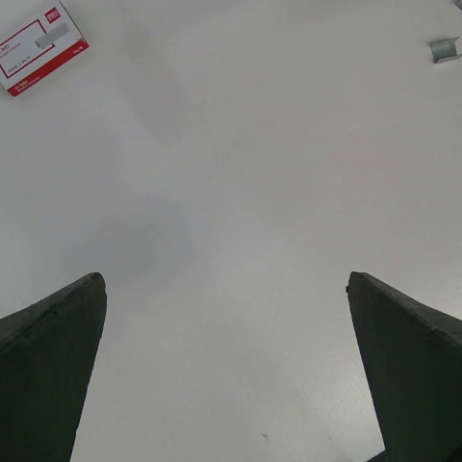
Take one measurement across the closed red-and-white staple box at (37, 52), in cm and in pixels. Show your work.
Actual size ≈ 3.9 cm
Edges: (20, 28), (51, 72)
Size in the image = √((51 - 20)² + (72 - 28)²) = 54 px
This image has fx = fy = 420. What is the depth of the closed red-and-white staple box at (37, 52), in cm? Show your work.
Distance from the camera = focal length × actual size / size in the image = 420 × 3.9 / 54 = 30.3 cm
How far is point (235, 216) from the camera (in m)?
0.30
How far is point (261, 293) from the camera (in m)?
0.29
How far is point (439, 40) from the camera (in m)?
0.29
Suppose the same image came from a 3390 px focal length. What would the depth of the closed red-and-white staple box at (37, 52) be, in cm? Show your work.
Distance from the camera = focal length × actual size / size in the image = 3390 × 3.9 / 54 = 244.8 cm
